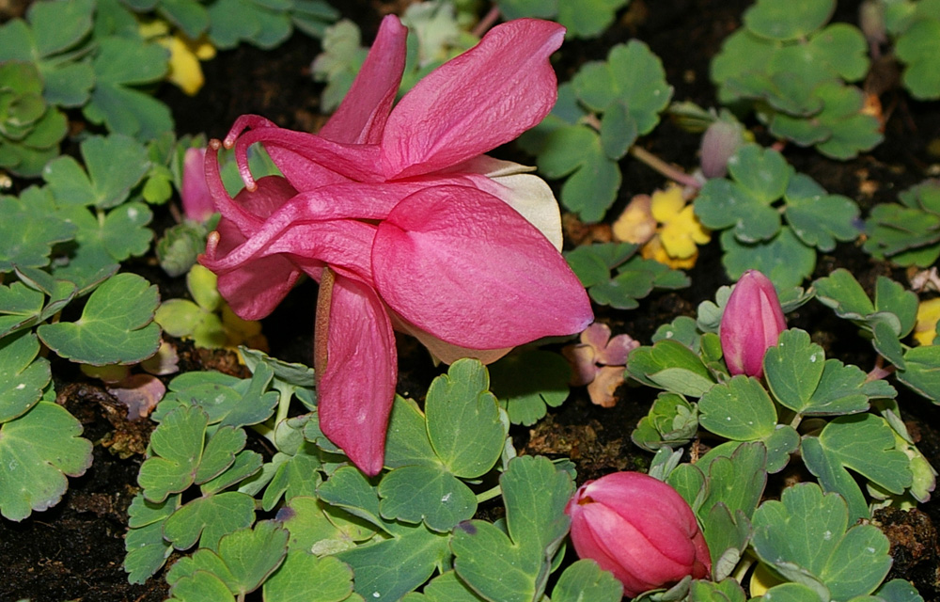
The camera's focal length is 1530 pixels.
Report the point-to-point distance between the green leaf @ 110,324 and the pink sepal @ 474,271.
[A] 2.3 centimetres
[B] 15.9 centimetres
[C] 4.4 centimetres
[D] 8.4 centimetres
D
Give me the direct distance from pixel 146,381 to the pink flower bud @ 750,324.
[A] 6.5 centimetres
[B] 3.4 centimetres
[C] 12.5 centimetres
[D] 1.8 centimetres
C
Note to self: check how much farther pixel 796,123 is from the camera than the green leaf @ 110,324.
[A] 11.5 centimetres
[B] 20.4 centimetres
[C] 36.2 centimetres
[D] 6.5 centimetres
D
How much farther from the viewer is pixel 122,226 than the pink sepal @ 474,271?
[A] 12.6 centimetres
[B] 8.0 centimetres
B
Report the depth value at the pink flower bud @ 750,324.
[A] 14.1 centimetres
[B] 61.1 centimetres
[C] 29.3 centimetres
C
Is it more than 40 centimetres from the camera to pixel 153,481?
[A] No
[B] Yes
A
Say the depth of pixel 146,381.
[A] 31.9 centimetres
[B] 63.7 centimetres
A
